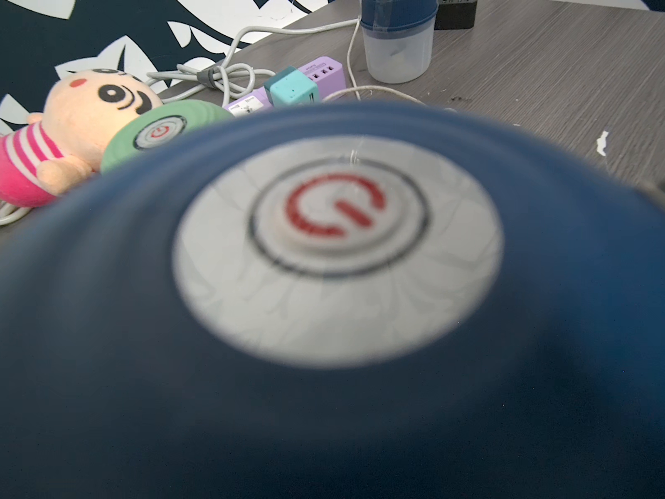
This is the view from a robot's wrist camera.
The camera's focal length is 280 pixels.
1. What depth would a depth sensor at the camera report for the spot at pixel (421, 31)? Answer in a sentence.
Along the camera's viewing axis, the spot at pixel (421, 31) is 30.3 centimetres out.
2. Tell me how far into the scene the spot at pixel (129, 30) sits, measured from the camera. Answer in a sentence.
The spot at pixel (129, 30) appears at a camera distance of 43.9 centimetres.
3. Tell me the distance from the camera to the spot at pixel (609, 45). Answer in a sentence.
As far as I can tell, the spot at pixel (609, 45) is 30.9 centimetres from the camera.
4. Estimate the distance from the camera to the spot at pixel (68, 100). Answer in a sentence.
The distance from the camera to the spot at pixel (68, 100) is 27.4 centimetres.
